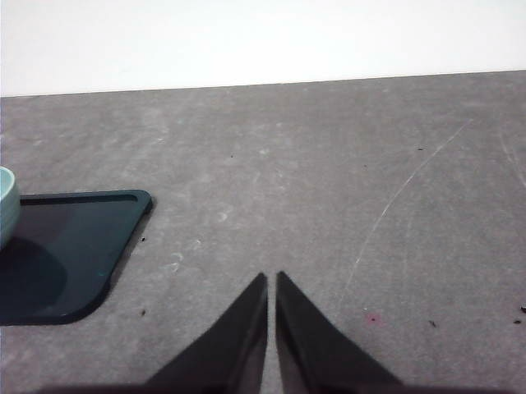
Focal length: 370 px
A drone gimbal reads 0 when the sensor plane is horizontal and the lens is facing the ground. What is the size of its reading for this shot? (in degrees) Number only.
56
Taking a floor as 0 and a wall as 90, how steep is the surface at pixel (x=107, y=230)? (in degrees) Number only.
1
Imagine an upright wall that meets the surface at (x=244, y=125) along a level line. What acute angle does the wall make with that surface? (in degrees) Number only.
90
